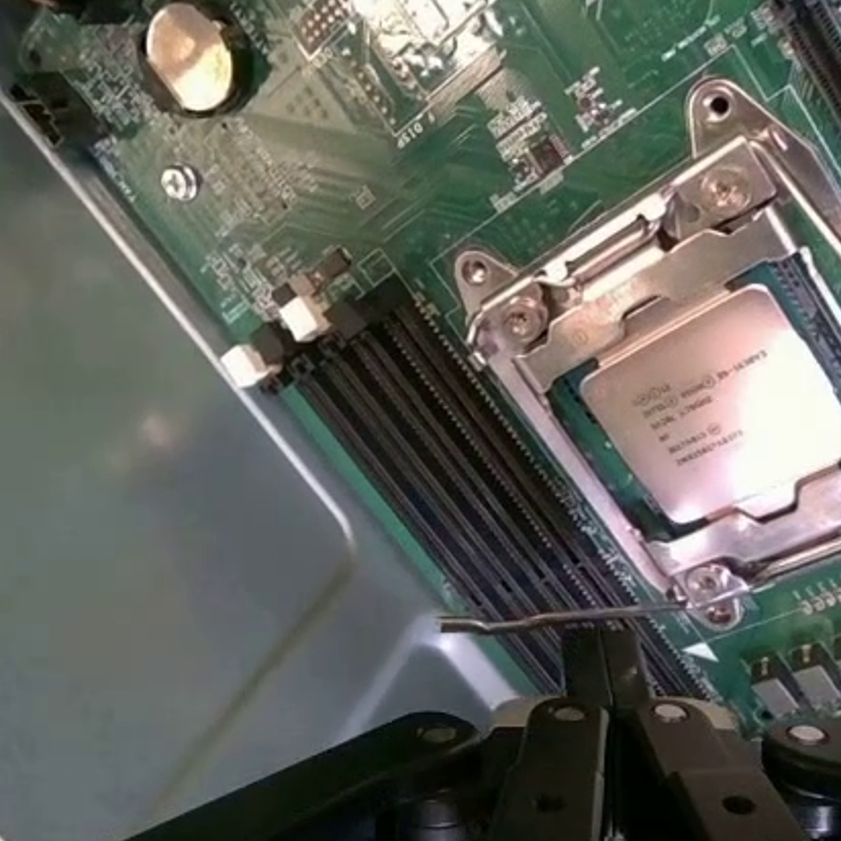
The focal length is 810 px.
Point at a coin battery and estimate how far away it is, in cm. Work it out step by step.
Pixel: (196, 56)
Opposite edges: (190, 3), (190, 113)
Size in the image = 113 - 3 = 110 px
True size ~ 2.0 cm
Distance = focal length * true size / size in the image = 810 * 2.0 / 110 = 14.7 cm
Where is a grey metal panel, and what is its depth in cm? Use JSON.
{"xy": [68, 519], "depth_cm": 14.4}
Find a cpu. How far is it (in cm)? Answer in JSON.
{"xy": [719, 413], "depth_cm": 15.4}
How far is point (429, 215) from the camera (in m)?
0.16
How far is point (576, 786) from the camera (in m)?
0.09
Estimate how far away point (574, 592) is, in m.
0.19
